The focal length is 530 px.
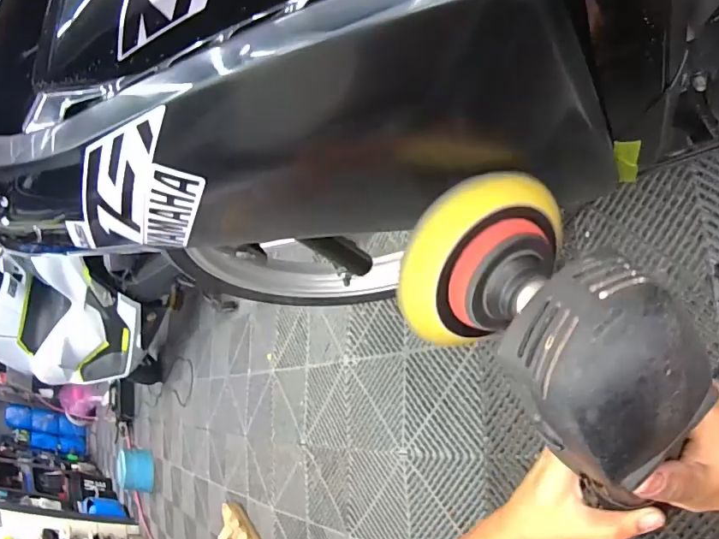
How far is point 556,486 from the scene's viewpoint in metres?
0.309

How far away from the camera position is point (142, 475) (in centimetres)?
278.1

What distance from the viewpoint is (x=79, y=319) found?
206.9cm

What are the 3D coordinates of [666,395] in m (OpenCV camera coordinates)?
(0.111, 0.049, 0.168)

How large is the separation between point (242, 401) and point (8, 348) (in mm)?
1439

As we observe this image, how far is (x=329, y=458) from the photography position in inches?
46.65

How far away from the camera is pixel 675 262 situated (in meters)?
0.601

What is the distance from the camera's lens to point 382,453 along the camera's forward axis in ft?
3.351

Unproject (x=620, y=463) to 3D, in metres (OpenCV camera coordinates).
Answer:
(0.100, 0.080, 0.183)

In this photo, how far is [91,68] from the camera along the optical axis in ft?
0.731

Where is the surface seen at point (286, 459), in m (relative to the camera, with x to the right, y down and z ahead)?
(-0.212, 0.505, 1.349)

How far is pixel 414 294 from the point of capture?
0.805ft

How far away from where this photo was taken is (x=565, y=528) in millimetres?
292
